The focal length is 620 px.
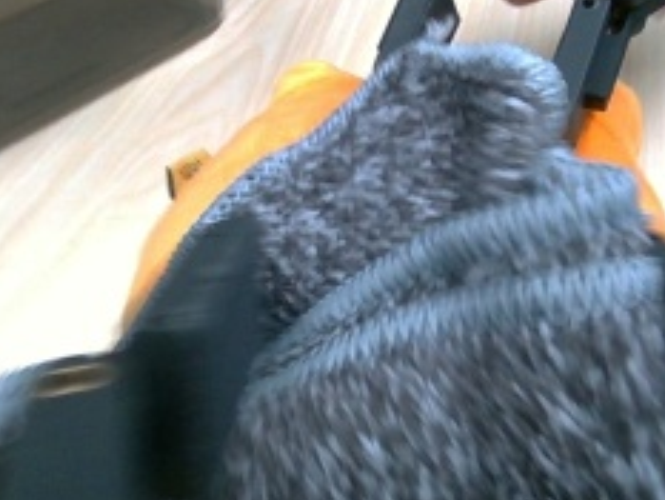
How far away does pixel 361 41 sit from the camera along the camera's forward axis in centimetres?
31.7

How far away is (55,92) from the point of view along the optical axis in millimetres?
294

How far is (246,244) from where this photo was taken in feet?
0.298

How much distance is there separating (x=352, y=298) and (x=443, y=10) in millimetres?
111

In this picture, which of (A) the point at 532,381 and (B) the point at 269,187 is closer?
(A) the point at 532,381

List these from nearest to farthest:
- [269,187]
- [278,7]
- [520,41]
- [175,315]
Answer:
[175,315] → [269,187] → [520,41] → [278,7]

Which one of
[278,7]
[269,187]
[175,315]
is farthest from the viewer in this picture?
[278,7]

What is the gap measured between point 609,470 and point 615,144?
0.341ft

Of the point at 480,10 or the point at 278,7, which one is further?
the point at 278,7

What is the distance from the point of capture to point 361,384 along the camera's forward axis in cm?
8.0

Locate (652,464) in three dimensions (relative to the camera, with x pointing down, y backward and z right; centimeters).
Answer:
(2.5, -7.0, 3.7)

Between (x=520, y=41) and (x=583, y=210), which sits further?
(x=520, y=41)

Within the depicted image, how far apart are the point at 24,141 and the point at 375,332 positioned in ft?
0.872

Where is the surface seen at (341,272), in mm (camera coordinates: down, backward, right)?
(3, -92, 1)

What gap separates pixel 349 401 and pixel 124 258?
0.582 ft

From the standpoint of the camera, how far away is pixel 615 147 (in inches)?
5.95

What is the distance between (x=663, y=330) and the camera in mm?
73

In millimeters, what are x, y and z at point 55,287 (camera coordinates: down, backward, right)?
(13, -233, -100)

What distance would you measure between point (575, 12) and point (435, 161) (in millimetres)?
80

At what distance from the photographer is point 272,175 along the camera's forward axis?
0.102 meters

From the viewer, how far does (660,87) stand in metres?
0.266

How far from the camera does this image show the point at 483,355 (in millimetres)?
77

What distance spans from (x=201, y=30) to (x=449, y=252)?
0.954ft
